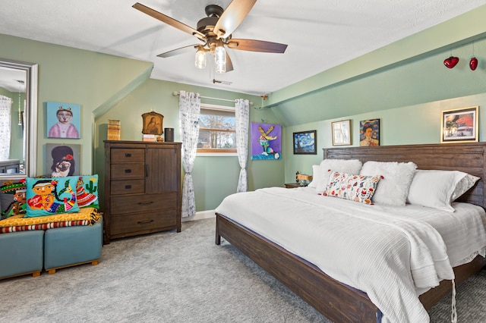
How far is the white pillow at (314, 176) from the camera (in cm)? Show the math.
Opposite edges: (316, 164), (312, 187)
Real size ≈ 35.7 cm
Size in pixels = sqrt((316 - 312)^2 + (187 - 164)^2) = 23 px
Focal length ≈ 230 px
Depth = focal length * real size / size in pixels = 230 * 35.7 / 23 = 357.0 cm
